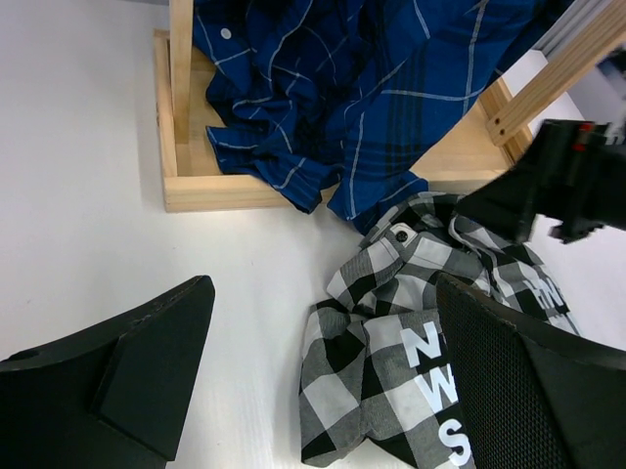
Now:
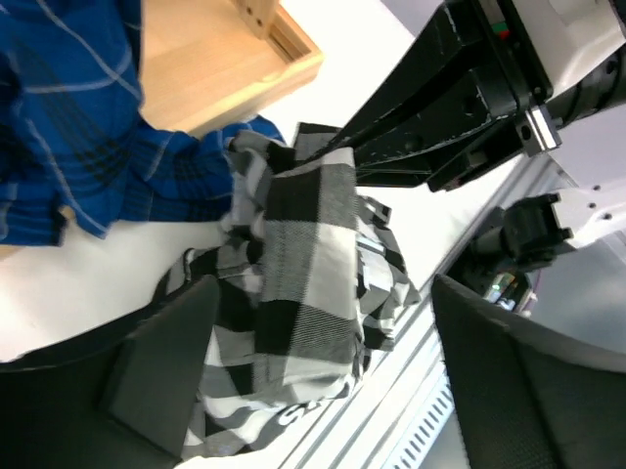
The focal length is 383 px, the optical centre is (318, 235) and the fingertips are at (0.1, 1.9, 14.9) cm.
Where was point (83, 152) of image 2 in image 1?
[395, 145]
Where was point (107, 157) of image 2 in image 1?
[406, 156]
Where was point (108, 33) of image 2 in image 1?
[491, 66]
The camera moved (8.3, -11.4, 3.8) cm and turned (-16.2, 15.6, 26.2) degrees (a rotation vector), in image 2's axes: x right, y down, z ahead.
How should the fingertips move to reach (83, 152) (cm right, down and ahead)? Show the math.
In image 1: (395, 145)
Lens distortion: small
Without the rotation = (395, 145) rotated by (16.2, -15.6, -26.2) degrees = (215, 19)
Parallax in y = 19 - 152 = -133 px
Pixels from centre = 19 - 235 = -216 px
Depth = (focal length * move down - pixels from centre * move ahead) / parallax = (383 * (-11.4) - (-216) * 3.8) / (-133) = (-4366.2 - (-820.8)) / (-133) = -3545.4 / (-133) = 26.7 cm
Right of the camera = (x - centre x) * depth / focal length = (83 - 318) * 26.7 / 383 = -16.4 cm
Down from the camera = (y - centre y) * depth / focal length = (152 - 235) * 26.7 / 383 = -5.8 cm
From the fingertips = (right, down, depth) - fingertips = (-16.4, -5.8, 26.7) - (0.1, 1.9, 14.9) = (-16.5, -7.7, 11.8) cm
Between the fingers? no
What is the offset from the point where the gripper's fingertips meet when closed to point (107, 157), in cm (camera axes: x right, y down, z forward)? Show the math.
In image 1: (406, 156)
Lens distortion: small
Without the rotation = (406, 156) rotated by (16.2, -15.6, -26.2) degrees = (232, 27)
Parallax in y = 27 - 157 = -130 px
Pixels from centre = 27 - 235 = -208 px
Depth = (focal length * move down - pixels from centre * move ahead) / parallax = (383 * (-11.4) - (-208) * 3.8) / (-130) = (-4366.2 - (-790.4)) / (-130) = -3575.8 / (-130) = 27.5 cm
Right of the camera = (x - centre x) * depth / focal length = (107 - 318) * 27.5 / 383 = -15.2 cm
Down from the camera = (y - centre y) * depth / focal length = (157 - 235) * 27.5 / 383 = -5.6 cm
From the fingertips = (right, down, depth) - fingertips = (-15.2, -5.6, 27.5) - (0.1, 1.9, 14.9) = (-15.3, -7.5, 12.6) cm
Between the fingers? no
